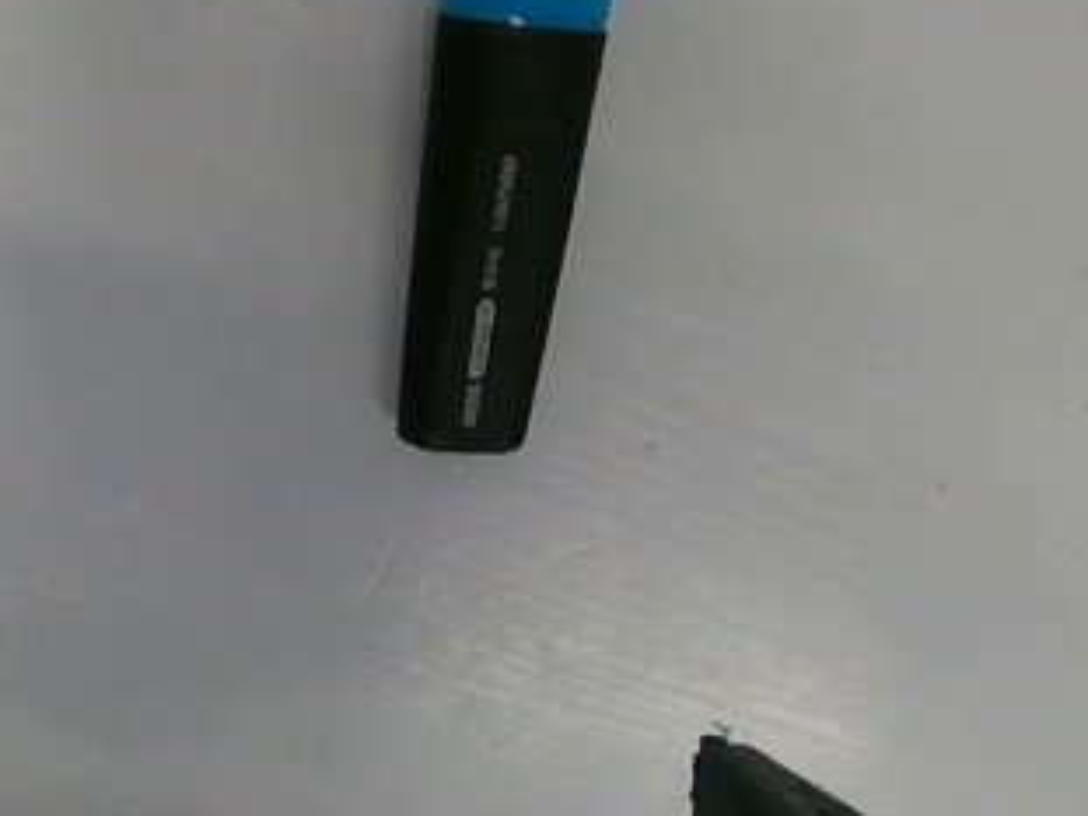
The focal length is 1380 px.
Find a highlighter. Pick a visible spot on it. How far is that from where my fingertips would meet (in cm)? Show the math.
Where the fingertips would meet: pixel (307, 762), depth ≈ 14.9 cm
Highlighter: pixel (523, 19), depth ≈ 21.2 cm
Forward = object depth − fingertip depth = 21.2 − 14.9 = 6.3 cm
Right of the fingertips ≈ 3.1 cm
Down from the fingertips ≈ -10.8 cm
Total distance = √(forward² + right² + down²) = √(6.3² + 3.1² + (-10.8)²) = 12.9 cm
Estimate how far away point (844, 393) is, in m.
0.268
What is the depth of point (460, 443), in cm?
24.9
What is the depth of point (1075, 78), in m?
0.246
